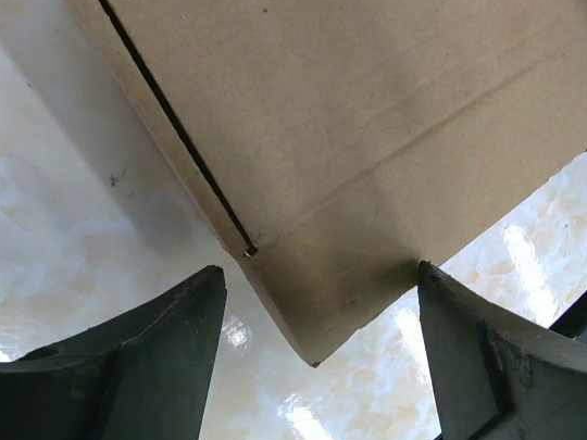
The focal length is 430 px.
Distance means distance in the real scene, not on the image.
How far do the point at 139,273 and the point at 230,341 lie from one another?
0.151ft

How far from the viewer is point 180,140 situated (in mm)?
106

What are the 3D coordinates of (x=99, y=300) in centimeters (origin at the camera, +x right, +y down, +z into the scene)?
(-6.9, 2.9, 15.5)

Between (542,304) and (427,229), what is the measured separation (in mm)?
146

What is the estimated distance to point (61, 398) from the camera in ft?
0.19

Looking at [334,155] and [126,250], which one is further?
[126,250]

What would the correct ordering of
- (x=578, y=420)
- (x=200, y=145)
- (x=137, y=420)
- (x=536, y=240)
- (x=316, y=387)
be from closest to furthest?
(x=578, y=420) < (x=137, y=420) < (x=200, y=145) < (x=316, y=387) < (x=536, y=240)

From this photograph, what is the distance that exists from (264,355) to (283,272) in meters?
0.07

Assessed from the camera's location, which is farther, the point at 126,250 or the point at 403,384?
the point at 403,384

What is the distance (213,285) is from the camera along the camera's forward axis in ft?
0.44

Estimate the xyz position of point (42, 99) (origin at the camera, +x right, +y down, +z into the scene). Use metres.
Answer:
(-0.081, -0.039, 0.140)

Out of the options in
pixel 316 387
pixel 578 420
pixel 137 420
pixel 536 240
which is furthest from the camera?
pixel 536 240

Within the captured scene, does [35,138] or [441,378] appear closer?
[441,378]

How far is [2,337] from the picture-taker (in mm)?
146

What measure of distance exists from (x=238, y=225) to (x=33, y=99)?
0.271ft

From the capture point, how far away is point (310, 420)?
193mm

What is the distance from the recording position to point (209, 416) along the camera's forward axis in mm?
176

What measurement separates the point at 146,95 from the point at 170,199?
0.200 feet

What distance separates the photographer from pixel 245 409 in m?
0.18

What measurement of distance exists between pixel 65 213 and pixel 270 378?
10.4 cm

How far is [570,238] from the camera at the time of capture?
0.777 ft

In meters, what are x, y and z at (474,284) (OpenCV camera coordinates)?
(0.094, 0.033, 0.216)

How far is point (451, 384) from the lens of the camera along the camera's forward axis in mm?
107
